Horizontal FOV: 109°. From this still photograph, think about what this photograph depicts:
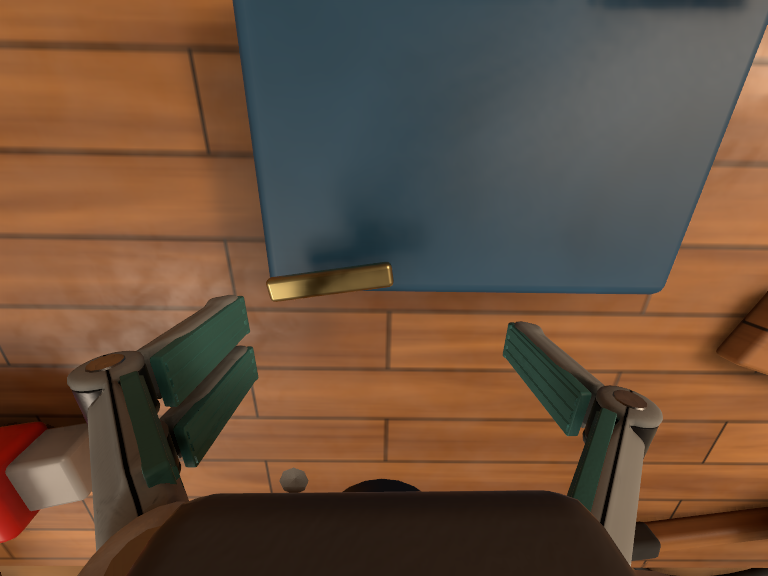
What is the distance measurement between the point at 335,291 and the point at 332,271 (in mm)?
11

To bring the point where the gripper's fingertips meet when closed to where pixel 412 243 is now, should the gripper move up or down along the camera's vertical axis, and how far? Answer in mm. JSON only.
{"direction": "up", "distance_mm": 51}

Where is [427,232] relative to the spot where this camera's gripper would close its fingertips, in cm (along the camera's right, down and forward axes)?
(2.8, -5.7, 3.2)

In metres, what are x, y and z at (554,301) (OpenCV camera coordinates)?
(0.146, 0.012, 0.233)

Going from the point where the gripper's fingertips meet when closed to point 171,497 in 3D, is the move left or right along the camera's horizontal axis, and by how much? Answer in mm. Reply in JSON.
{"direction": "left", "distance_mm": 35}

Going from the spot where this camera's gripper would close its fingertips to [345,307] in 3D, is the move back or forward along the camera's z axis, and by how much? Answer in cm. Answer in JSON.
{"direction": "forward", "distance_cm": 10.3}

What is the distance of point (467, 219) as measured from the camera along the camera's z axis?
6.30 inches

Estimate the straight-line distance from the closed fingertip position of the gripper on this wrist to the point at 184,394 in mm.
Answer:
76

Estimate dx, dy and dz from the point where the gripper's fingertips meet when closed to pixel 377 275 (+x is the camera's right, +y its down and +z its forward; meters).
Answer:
(-0.001, -0.031, 0.016)

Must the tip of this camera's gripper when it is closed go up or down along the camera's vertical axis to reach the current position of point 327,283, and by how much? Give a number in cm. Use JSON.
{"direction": "up", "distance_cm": 2.7}

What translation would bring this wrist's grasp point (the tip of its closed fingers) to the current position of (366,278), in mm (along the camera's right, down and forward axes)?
(-7, -29, 16)

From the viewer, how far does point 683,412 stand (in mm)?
276

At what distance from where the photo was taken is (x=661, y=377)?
0.261 metres

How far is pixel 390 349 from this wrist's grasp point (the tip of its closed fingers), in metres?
0.122

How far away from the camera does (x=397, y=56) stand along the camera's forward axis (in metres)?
0.133

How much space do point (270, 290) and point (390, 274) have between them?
6.6cm

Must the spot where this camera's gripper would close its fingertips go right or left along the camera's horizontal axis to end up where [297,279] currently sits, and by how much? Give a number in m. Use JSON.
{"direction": "left", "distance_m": 0.045}

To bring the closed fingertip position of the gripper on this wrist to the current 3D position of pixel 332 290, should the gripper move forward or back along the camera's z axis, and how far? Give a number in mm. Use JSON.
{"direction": "forward", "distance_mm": 19}

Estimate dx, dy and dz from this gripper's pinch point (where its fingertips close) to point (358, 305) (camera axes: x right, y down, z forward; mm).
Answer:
(-20, -9, 102)
